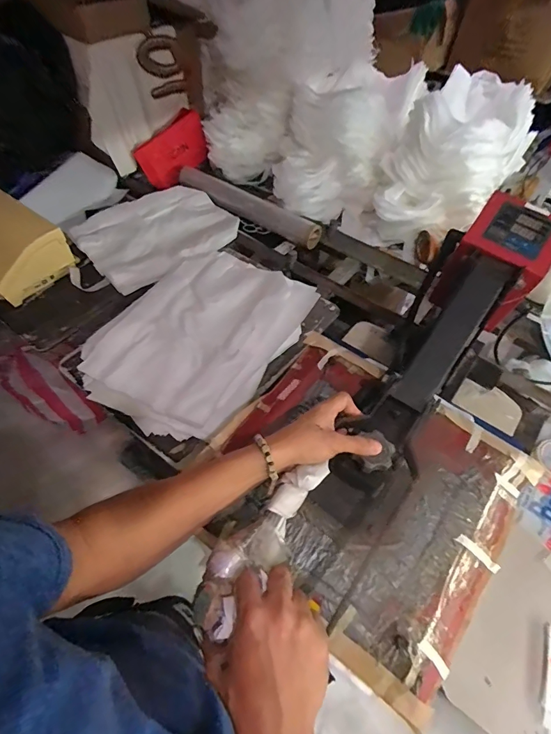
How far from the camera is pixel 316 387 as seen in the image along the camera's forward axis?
0.637 m

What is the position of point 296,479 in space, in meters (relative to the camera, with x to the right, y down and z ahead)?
(0.024, 0.127, 0.447)

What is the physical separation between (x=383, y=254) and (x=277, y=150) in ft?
1.502

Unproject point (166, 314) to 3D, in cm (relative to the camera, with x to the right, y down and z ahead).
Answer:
(-23.3, -11.3, 84.1)

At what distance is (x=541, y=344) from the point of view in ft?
3.054

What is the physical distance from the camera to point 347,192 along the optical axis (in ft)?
3.620

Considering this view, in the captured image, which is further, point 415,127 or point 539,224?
point 415,127

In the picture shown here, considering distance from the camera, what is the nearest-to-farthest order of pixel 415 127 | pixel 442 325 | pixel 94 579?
pixel 94 579 → pixel 442 325 → pixel 415 127

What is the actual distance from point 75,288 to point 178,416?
0.510 m

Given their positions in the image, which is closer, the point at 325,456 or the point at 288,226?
the point at 325,456

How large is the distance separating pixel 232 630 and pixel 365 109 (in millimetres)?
1140

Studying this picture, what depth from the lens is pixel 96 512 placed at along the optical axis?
1.384ft

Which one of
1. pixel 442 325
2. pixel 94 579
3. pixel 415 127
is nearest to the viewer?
pixel 94 579

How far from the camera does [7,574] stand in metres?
0.288

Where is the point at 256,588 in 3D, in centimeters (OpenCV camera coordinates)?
(-1.7, 20.4, 36.3)

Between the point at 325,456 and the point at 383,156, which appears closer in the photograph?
the point at 325,456

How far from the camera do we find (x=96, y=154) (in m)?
1.135

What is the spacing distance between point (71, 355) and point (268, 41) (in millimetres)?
870

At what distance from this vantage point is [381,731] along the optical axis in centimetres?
103.7

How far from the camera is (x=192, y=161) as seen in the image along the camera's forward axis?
1.251 metres

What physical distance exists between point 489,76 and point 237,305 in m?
1.035

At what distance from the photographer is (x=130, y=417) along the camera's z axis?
760mm

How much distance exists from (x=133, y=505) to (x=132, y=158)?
1108 mm
